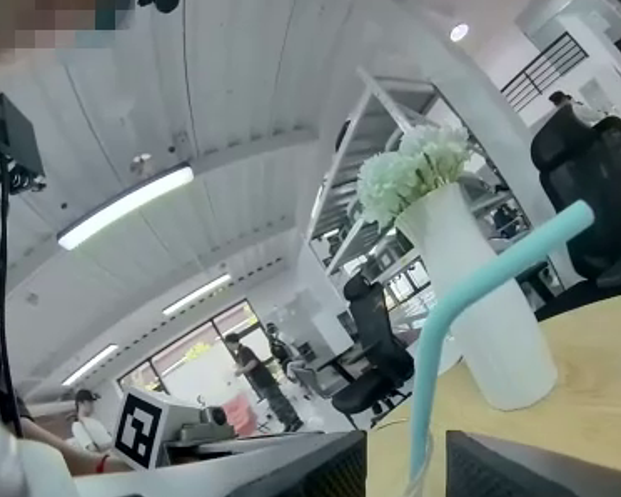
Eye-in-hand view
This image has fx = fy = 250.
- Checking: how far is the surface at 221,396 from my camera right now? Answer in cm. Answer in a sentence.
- The surface at 221,396 has a depth from the camera of 414.4 centimetres.
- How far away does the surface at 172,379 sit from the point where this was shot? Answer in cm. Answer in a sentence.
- The surface at 172,379 appears at a camera distance of 415.3 centimetres.
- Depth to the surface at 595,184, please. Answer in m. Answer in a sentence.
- The z-distance from the camera to the surface at 595,184 is 0.555 metres.
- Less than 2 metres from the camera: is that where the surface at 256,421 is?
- No
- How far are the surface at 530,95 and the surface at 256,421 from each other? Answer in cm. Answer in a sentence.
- The 3D distance between the surface at 530,95 and the surface at 256,421 comes to 908.2 centimetres.
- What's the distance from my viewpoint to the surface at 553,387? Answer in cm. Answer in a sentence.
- In this image, the depth of the surface at 553,387 is roughly 14.5 centimetres.
